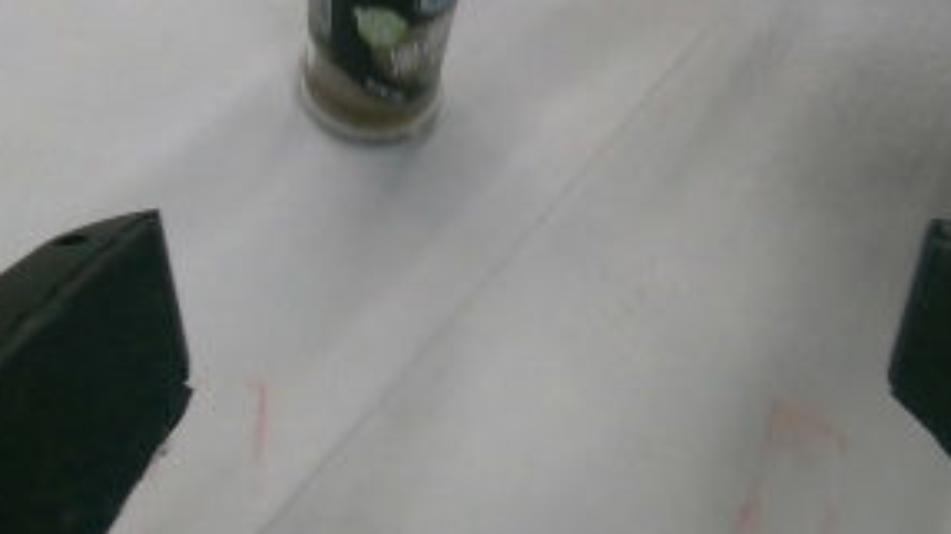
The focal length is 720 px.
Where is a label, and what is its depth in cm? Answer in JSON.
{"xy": [379, 1], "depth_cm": 16.1}
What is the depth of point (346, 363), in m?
0.180
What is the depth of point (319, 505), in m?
0.165
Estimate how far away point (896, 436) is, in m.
0.211
